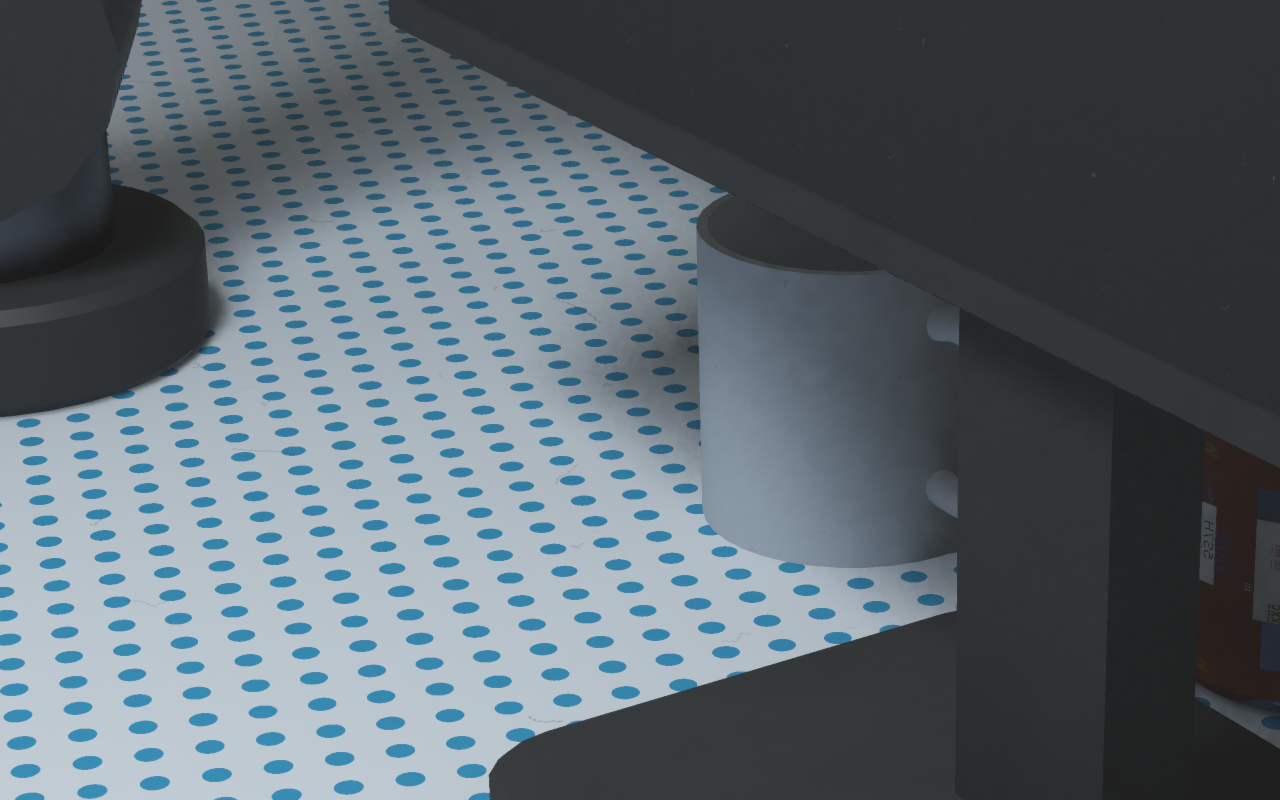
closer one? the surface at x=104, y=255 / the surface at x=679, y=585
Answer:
surface at x=679, y=585
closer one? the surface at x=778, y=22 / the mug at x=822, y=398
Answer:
surface at x=778, y=22
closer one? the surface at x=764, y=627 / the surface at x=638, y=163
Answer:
surface at x=764, y=627
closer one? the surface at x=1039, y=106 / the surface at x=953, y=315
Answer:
surface at x=1039, y=106
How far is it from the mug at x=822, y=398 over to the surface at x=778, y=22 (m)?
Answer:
0.171
